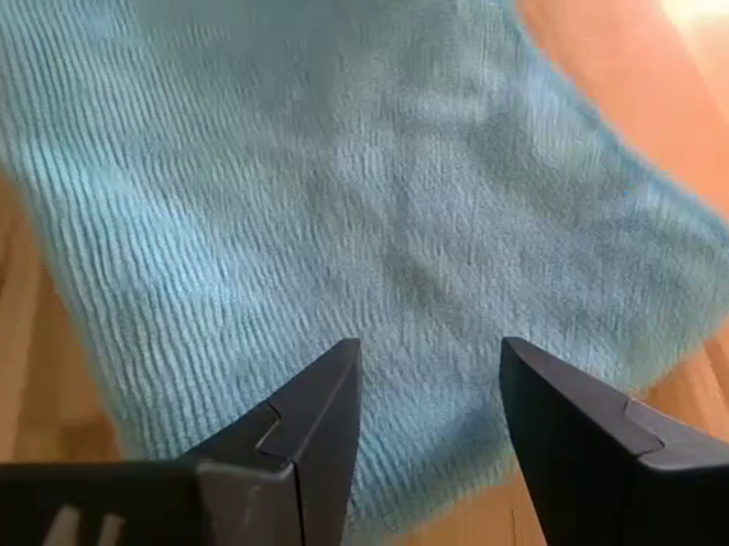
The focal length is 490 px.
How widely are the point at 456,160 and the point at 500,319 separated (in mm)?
49

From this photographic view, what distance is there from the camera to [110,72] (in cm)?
14.5

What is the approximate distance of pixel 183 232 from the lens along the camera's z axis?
0.126 metres

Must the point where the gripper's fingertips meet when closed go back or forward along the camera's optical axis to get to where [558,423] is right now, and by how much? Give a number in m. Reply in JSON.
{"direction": "back", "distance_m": 0.033}

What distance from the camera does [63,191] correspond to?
4.88 inches

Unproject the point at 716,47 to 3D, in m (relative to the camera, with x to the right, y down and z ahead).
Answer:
(0.139, -0.089, 0.186)

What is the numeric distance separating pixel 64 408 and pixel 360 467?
71 mm

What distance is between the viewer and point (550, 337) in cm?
12.0

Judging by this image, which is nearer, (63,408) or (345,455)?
(345,455)

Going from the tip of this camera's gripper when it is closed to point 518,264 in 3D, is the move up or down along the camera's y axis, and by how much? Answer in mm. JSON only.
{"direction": "up", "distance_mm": 21}

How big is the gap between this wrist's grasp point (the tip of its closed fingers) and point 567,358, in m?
0.035

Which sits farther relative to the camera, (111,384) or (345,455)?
(111,384)

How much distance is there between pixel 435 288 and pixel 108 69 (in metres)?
0.114

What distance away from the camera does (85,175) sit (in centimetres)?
12.8

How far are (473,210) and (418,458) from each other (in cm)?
6.7

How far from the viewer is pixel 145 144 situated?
0.137 m

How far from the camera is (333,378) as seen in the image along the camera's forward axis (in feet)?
0.273

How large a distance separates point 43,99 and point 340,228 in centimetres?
8.9

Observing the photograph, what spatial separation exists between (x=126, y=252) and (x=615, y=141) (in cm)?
13.9

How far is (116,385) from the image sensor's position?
0.356 ft

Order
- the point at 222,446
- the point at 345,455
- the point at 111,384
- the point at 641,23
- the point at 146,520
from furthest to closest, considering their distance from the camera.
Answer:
the point at 641,23 > the point at 111,384 > the point at 345,455 > the point at 222,446 > the point at 146,520

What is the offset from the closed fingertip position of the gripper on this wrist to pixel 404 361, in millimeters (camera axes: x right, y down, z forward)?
(-6, 2, 9)

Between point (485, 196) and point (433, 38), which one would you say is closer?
point (485, 196)

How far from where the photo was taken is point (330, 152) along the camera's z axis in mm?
141

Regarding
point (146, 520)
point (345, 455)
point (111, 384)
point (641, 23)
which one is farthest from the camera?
point (641, 23)

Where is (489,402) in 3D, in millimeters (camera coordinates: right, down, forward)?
(30, 31, 114)

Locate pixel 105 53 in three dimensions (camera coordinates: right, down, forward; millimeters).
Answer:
(-76, -65, 148)
